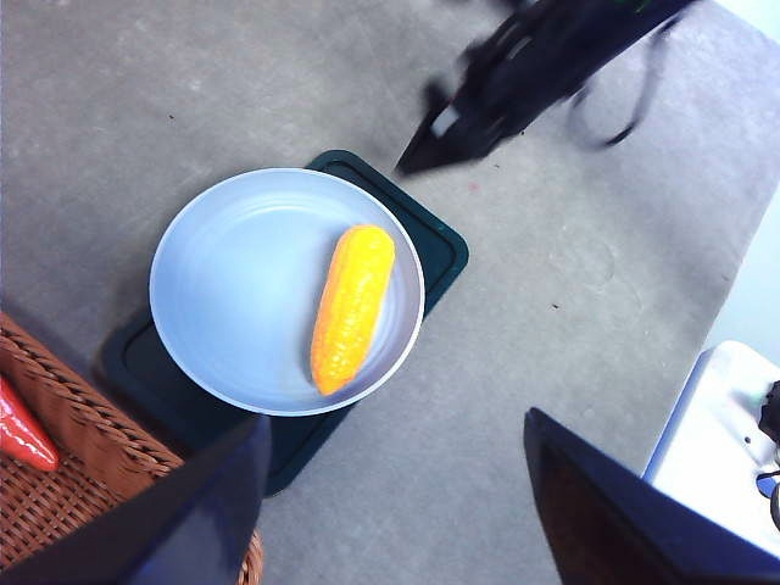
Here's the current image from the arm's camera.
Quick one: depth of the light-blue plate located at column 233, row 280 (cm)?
44.2 cm
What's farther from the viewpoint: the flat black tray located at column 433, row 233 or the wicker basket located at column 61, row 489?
The flat black tray
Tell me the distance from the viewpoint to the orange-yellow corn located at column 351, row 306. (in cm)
41.4 cm
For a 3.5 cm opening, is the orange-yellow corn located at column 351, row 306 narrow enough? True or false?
False
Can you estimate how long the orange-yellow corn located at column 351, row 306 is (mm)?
141 mm
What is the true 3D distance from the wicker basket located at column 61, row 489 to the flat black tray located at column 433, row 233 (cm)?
33.6 cm
